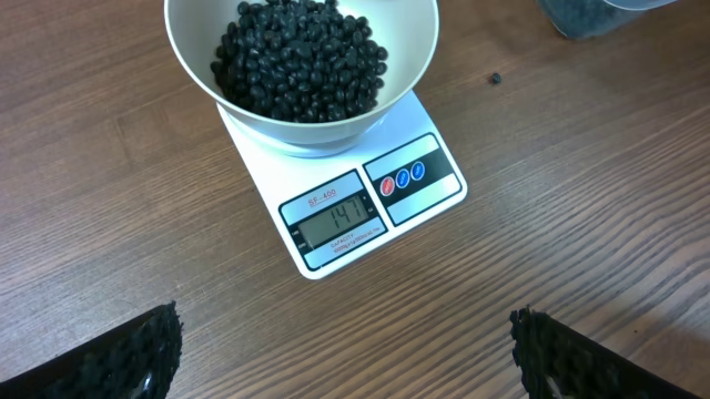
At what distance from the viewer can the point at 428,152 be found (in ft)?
0.967

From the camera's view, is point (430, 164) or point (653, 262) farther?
point (653, 262)

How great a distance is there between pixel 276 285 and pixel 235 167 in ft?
0.332

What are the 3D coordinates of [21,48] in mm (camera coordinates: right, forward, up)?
(-281, 300, 128)

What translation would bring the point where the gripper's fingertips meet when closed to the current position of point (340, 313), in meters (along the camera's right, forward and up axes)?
(-0.012, 0.179, -0.052)

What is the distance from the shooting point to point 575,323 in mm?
294

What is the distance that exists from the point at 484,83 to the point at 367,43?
0.425 feet

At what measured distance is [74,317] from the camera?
0.252 m

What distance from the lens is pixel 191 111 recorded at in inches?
11.92

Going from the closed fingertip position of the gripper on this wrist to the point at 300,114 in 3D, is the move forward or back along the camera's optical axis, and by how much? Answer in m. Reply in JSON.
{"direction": "forward", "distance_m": 0.157}

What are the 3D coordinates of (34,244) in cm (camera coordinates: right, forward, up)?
(-23.6, 26.1, -3.2)

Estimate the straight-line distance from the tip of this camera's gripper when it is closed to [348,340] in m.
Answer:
0.189

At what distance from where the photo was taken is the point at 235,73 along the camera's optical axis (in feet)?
0.828

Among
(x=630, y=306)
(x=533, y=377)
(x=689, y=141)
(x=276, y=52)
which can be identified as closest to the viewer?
(x=533, y=377)

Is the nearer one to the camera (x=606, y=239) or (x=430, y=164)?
(x=430, y=164)

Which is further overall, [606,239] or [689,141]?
[689,141]

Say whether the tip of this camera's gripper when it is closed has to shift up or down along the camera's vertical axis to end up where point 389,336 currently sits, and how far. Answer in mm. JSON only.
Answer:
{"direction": "down", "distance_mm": 70}

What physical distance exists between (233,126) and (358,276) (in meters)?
0.153

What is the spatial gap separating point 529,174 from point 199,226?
0.286 meters

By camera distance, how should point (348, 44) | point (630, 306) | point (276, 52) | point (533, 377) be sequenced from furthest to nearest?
point (630, 306) > point (348, 44) > point (276, 52) > point (533, 377)

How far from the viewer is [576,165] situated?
0.333 meters

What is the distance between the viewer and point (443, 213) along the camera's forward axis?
1.000ft

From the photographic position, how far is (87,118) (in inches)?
11.44

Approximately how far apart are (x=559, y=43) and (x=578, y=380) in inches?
15.43

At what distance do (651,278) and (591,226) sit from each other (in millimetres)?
67

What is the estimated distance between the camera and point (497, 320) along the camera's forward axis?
287 mm

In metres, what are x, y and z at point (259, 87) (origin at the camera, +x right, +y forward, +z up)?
(-0.067, 0.247, 0.078)
